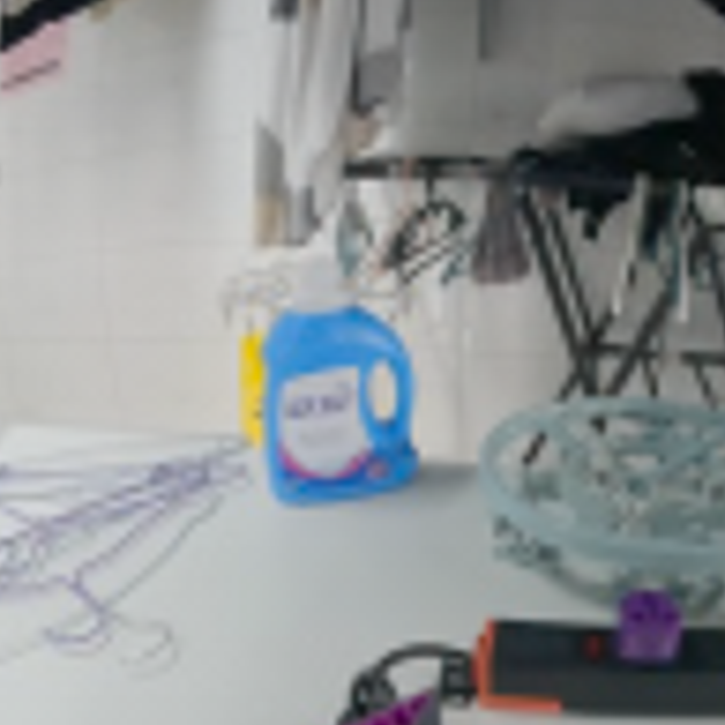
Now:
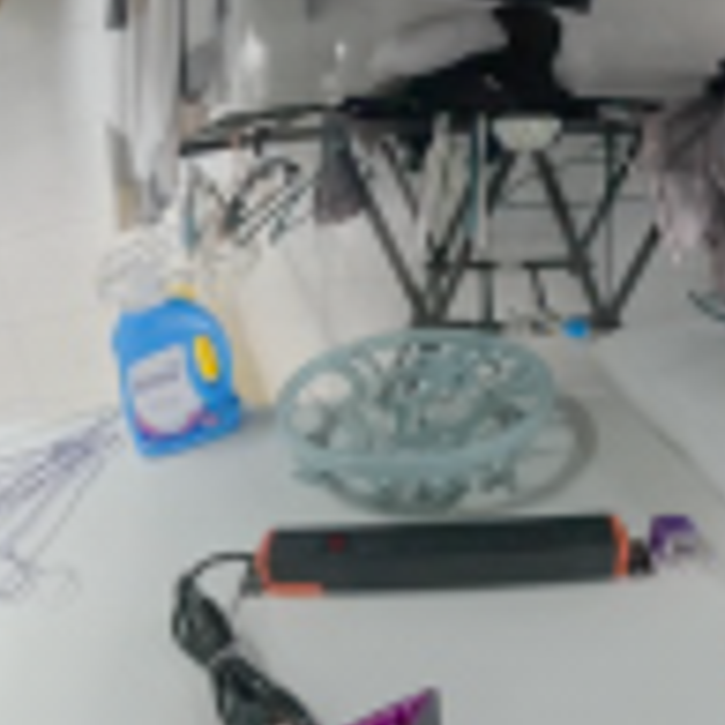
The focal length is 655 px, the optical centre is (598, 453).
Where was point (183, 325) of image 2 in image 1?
[361, 341]
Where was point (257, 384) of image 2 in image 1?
hidden
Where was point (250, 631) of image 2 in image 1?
out of view
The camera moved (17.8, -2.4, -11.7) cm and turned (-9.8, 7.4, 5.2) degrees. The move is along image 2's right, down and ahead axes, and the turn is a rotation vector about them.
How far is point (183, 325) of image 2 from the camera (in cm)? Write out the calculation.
Same point in image 1: (361, 341)
Lens distortion: too large to triangulate
Estimated depth ≈ 63.1 cm
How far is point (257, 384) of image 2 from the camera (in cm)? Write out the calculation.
Same point in image 1: hidden, so can't triangulate
Estimated depth ≈ 189.2 cm
